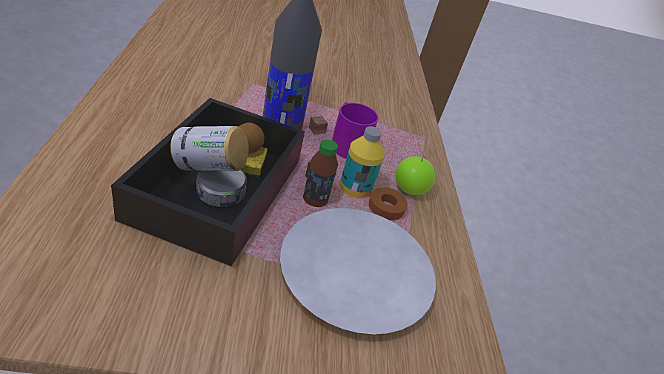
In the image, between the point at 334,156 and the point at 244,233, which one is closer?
the point at 244,233

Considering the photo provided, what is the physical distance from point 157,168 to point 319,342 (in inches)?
15.54

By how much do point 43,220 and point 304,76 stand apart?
507 millimetres

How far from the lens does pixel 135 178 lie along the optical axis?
74.7 centimetres

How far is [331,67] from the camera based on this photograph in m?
1.31

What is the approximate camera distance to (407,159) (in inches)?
36.86

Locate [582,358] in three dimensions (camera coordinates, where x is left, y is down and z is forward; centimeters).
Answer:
(-91.8, 62.7, 175.8)

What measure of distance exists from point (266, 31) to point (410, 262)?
2.925 ft

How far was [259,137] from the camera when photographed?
0.88 metres

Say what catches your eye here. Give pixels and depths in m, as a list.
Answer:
- bottle (362, 164): 0.866 m
- cube (318, 125): 1.033 m
- plate (358, 271): 0.774 m
- can (221, 187): 0.805 m

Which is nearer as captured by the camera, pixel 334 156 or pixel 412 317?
pixel 412 317

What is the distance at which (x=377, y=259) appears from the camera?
0.80 metres

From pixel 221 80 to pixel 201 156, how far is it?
1.387 ft

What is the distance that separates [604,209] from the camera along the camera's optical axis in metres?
2.52

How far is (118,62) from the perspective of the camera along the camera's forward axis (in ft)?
3.62

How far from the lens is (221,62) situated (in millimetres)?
1205

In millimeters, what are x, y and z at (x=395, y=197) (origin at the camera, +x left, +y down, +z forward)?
(-121, 20, 912)
